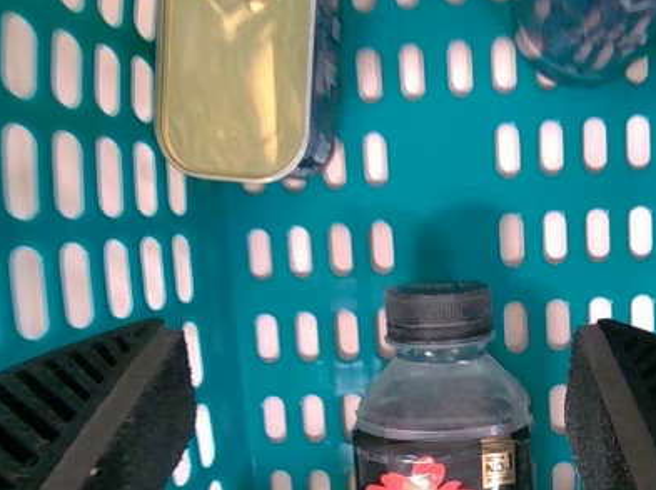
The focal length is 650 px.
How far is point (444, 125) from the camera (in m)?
0.272
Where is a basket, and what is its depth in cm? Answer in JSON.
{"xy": [618, 199], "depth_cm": 27.1}
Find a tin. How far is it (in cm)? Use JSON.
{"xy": [247, 47], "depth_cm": 22.6}
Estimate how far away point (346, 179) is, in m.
0.278
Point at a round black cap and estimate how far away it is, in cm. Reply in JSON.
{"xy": [429, 310], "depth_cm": 22.6}
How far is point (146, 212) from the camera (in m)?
0.232
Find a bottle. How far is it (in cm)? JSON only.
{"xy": [444, 419], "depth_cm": 22.0}
